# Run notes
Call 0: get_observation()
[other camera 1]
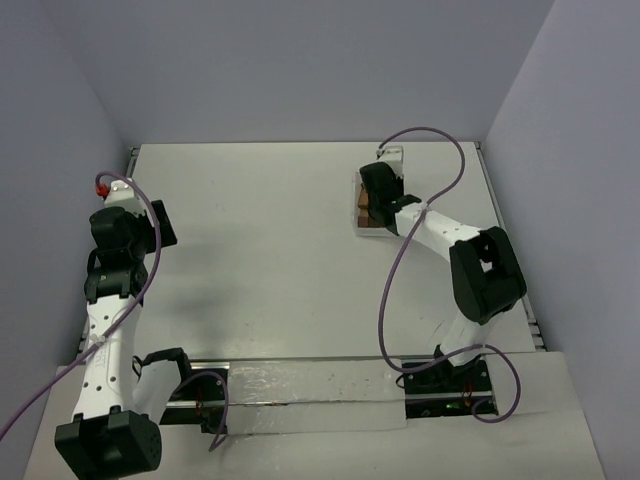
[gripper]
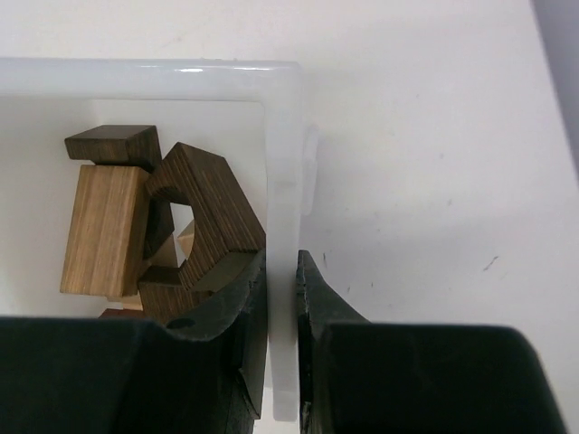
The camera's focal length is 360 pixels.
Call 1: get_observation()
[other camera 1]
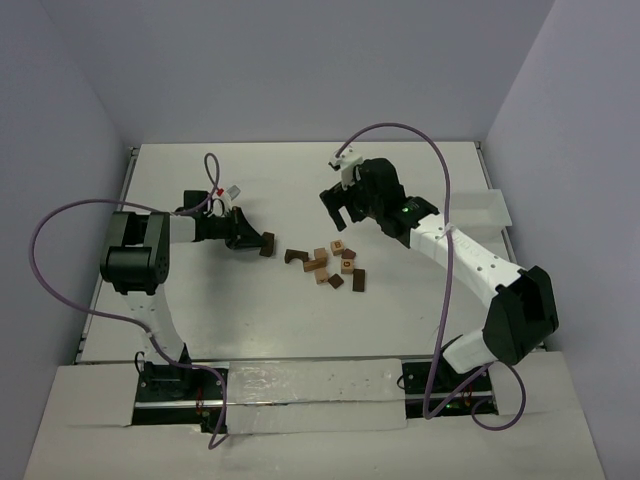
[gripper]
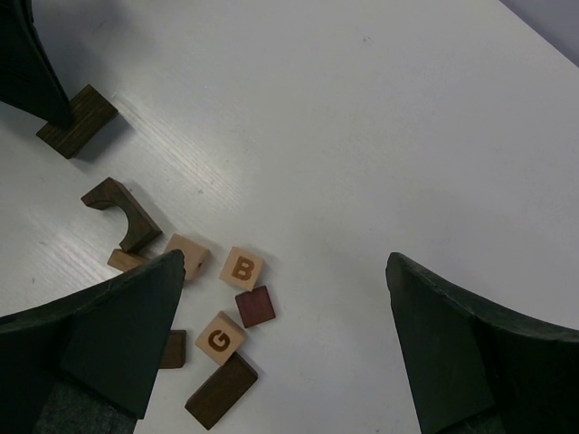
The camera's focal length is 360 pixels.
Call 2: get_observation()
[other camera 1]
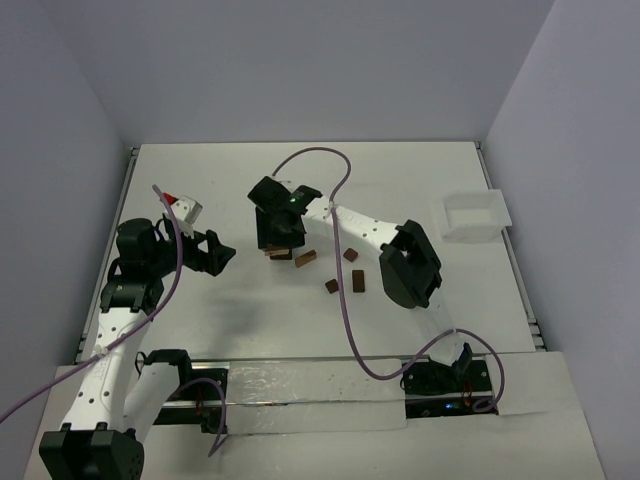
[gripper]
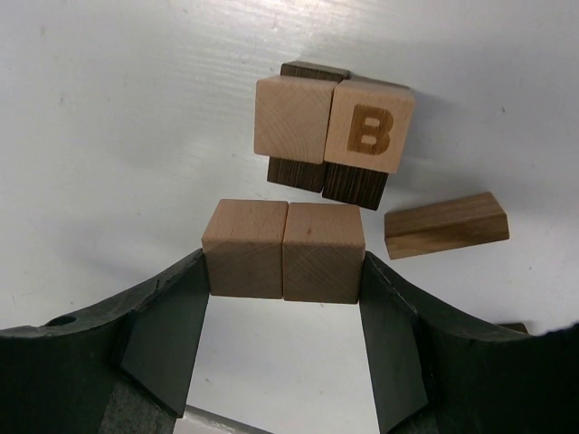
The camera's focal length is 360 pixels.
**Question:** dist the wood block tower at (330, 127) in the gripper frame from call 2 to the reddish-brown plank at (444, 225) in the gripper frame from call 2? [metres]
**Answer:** approximately 0.084 m

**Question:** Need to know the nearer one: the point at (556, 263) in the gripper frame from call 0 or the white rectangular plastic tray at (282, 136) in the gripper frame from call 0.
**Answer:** the white rectangular plastic tray at (282, 136) in the gripper frame from call 0

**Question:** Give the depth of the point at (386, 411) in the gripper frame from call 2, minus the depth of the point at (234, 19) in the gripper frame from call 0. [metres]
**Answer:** -0.175 m

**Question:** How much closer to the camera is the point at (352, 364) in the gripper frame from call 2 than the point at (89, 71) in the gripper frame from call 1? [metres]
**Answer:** 0.058 m

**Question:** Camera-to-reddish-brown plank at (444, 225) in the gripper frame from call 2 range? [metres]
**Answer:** approximately 0.180 m

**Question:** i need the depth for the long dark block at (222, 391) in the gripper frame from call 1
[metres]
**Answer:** approximately 0.305 m

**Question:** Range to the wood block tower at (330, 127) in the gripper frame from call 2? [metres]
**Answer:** approximately 0.140 m

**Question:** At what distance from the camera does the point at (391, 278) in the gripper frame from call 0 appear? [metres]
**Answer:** approximately 0.280 m

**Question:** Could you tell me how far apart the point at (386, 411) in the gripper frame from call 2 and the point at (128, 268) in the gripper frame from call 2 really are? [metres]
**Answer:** approximately 0.241 m

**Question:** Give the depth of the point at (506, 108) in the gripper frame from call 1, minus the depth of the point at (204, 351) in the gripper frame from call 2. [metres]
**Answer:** 0.080 m

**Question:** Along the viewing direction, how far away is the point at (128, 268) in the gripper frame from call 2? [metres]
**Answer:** approximately 0.281 m

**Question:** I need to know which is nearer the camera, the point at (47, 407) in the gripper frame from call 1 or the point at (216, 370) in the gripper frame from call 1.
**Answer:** the point at (47, 407) in the gripper frame from call 1

